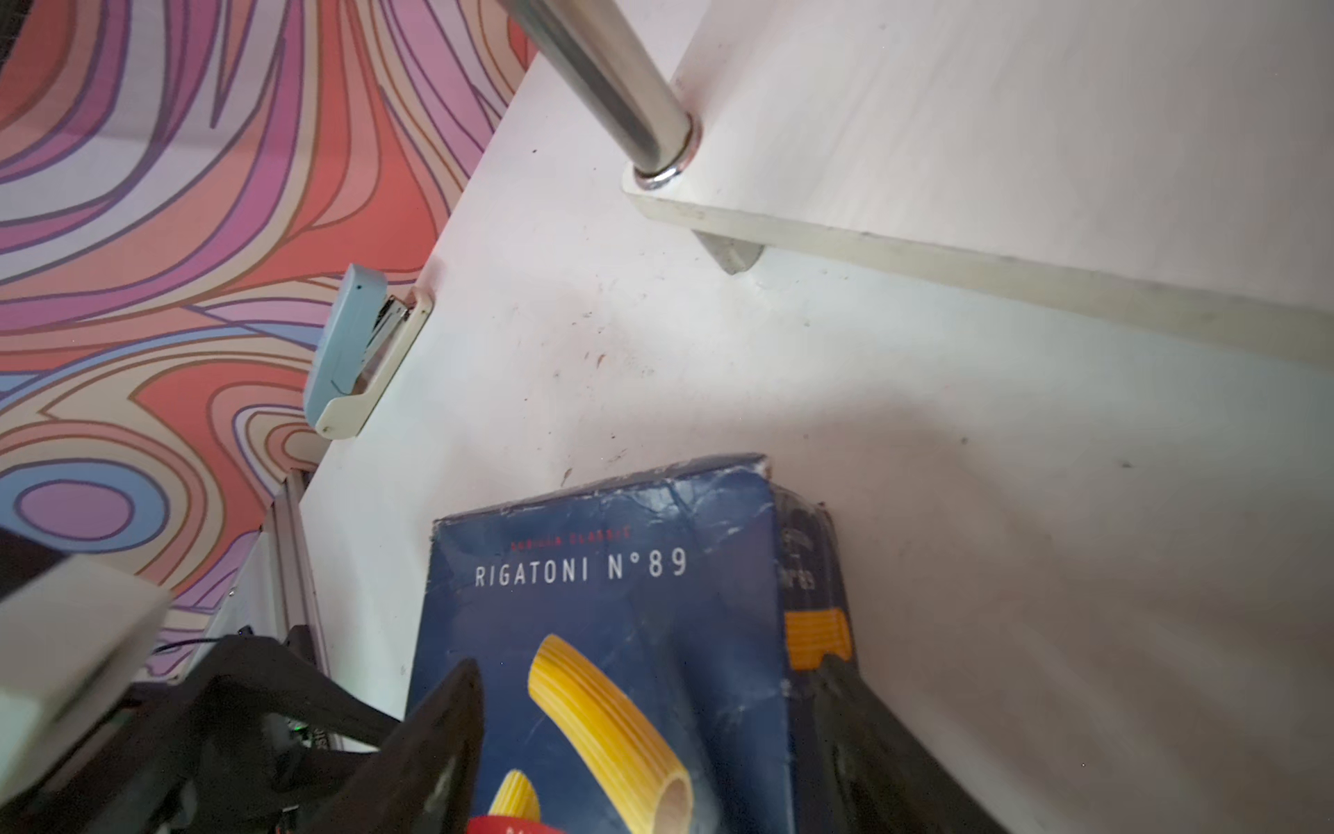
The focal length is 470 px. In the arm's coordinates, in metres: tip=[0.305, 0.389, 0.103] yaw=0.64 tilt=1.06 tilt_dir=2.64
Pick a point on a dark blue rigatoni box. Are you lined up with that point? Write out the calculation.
Dark blue rigatoni box: pixel (599, 614)
Spot straight below the gripper: (684, 678)
Error right in the image ≈ -0.028 m
Error up in the image ≈ 0.015 m
Image right, in the arm's axes = (cos(yaw), sin(yaw)) = (cos(0.64), sin(0.64)) = (0.802, 0.597)
Image up, in the arm's axes = (-sin(yaw), cos(yaw)) = (-0.597, 0.802)
Move = error right · image right + error up · image up = -0.028 · (0.802, 0.597) + 0.015 · (-0.597, 0.802) = (-0.031, -0.005) m
Target = tip + move = (0.305, 0.389) + (-0.031, -0.005) = (0.274, 0.384) m
Distance to move = √((-0.031)² + (-0.005)²) = 0.031 m
Lined up (within 0.02 m)? 0.031 ≥ 0.02, so no
